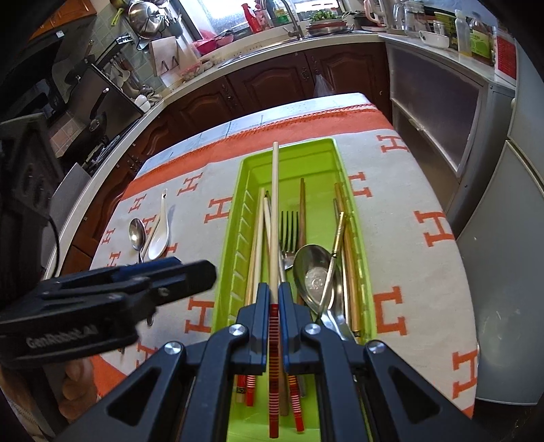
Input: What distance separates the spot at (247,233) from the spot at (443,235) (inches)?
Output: 8 inches
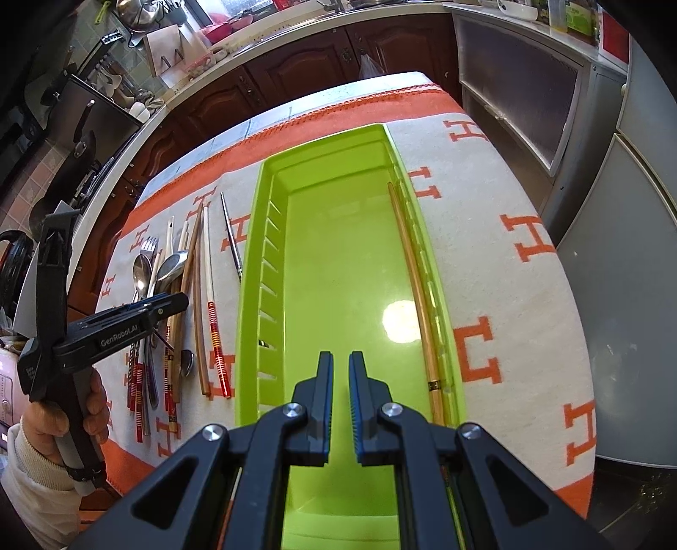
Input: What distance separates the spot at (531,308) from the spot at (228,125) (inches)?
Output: 43 inches
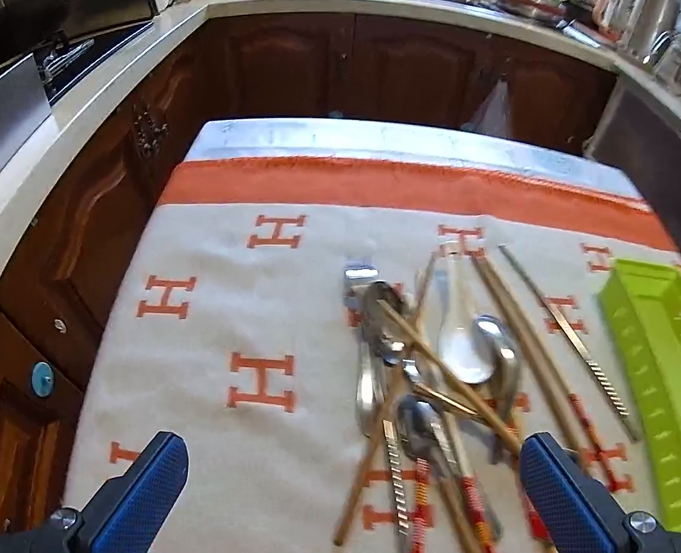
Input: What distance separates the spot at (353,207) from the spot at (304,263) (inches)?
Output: 3 inches
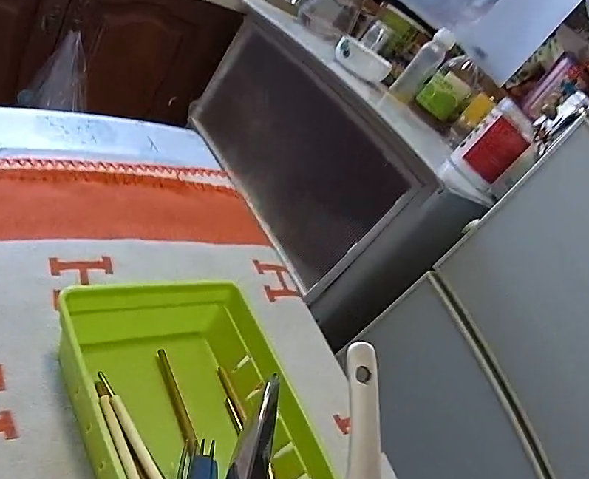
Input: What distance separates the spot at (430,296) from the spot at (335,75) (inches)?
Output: 15 inches
